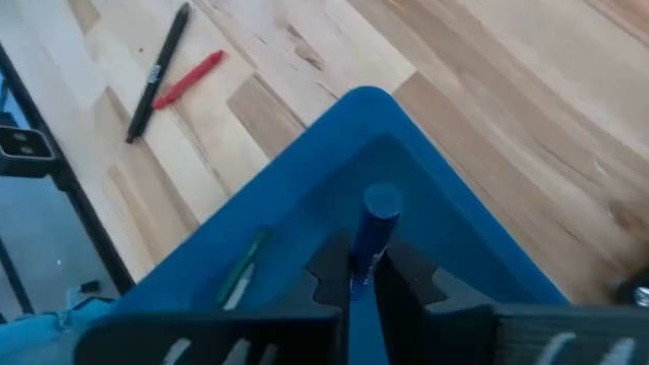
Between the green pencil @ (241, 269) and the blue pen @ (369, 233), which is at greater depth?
green pencil
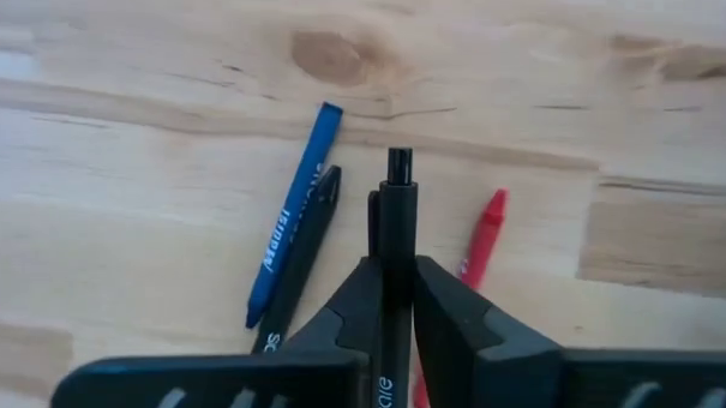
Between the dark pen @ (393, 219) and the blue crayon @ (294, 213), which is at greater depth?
blue crayon
